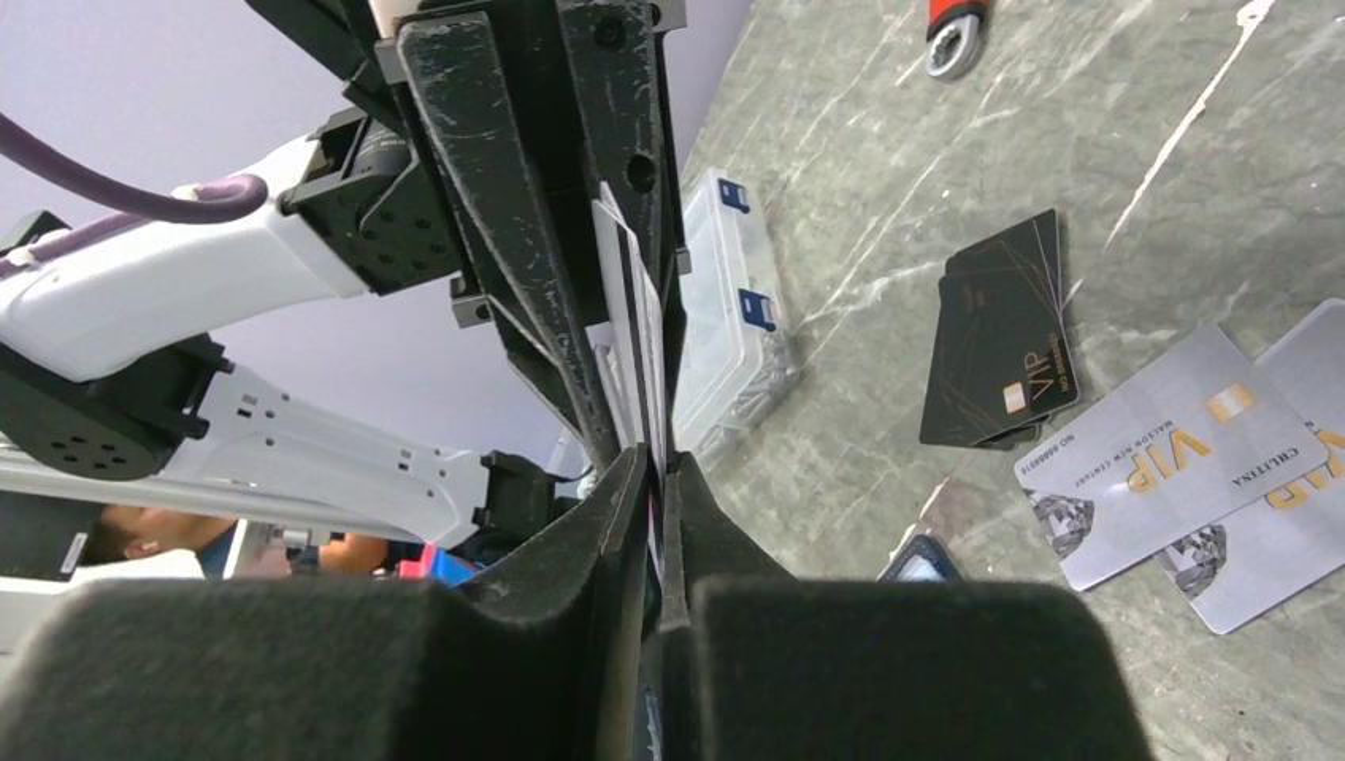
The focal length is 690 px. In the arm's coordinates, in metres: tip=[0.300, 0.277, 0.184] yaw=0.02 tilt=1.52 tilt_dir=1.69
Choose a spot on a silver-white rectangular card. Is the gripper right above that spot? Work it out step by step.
Silver-white rectangular card: pixel (1193, 439)
Spot straight below the gripper: (1156, 579)
Gap right in the picture ≈ 0.028 m
Gap up in the picture ≈ 0.035 m
Picture right, in the arm's axes = (cos(yaw), sin(yaw)) = (cos(0.02), sin(0.02)) = (1.000, 0.020)
Picture up, in the arm's axes = (-sin(yaw), cos(yaw)) = (-0.020, 1.000)
Move = gap right * picture right + gap up * picture up = 0.028 * (1.000, 0.020) + 0.035 * (-0.020, 1.000) = (0.027, 0.036) m
Target = tip + move = (0.300, 0.277) + (0.027, 0.036) = (0.327, 0.313) m
Distance to move = sqrt(0.027^2 + 0.036^2) = 0.045 m
Lined up (within 0.02 m)? 0.045 >= 0.02, so no
